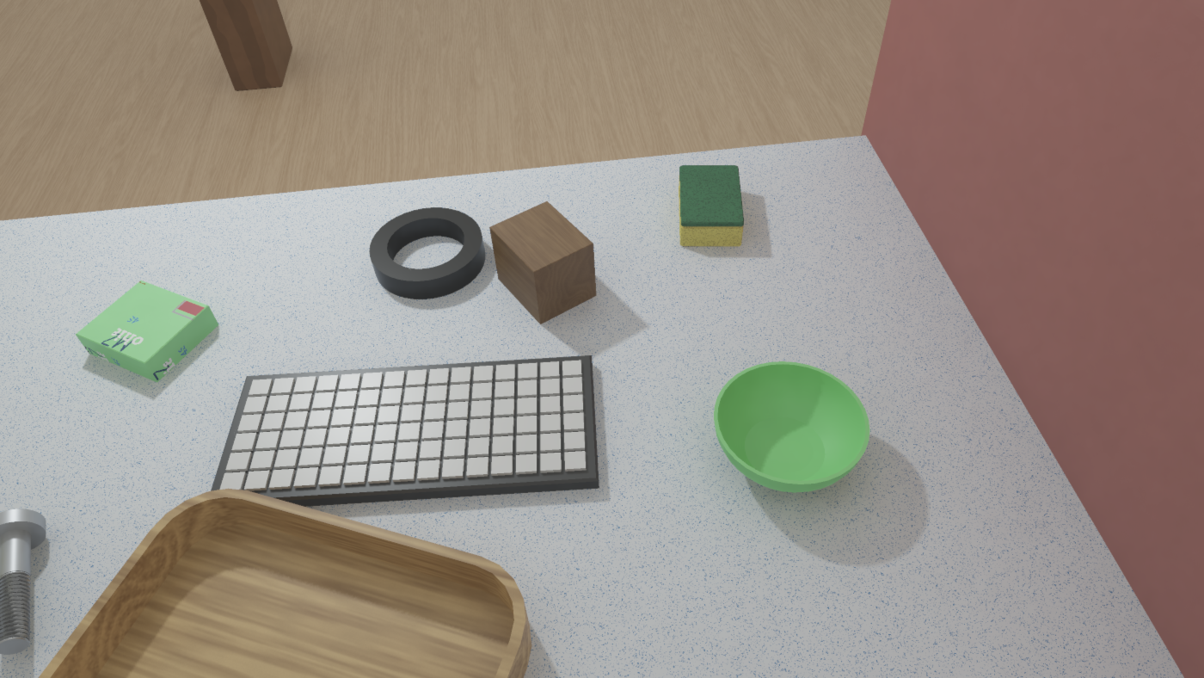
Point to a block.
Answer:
[544, 261]

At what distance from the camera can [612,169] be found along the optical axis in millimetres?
937

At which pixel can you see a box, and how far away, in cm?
(148, 330), 75.1 cm

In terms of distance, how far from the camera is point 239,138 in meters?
2.086

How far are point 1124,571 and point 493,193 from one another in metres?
0.667

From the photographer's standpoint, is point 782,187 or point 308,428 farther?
point 782,187

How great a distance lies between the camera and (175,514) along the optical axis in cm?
60.4

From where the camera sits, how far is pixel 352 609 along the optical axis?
1.936 feet

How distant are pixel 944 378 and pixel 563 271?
342 mm

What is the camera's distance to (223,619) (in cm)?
58.9

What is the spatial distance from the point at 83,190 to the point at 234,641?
176.9 cm

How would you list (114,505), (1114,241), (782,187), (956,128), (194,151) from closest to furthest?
(1114,241), (114,505), (956,128), (782,187), (194,151)

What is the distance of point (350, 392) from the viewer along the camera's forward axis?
0.707 metres

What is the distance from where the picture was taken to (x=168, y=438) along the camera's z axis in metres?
0.702

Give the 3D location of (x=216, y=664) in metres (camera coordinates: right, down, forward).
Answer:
(-0.260, 0.220, 0.567)

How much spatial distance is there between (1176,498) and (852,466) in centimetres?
19.8

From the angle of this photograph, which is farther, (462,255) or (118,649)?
(462,255)

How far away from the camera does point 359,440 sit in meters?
0.672

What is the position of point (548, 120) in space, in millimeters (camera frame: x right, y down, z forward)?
(-134, -546, 2092)
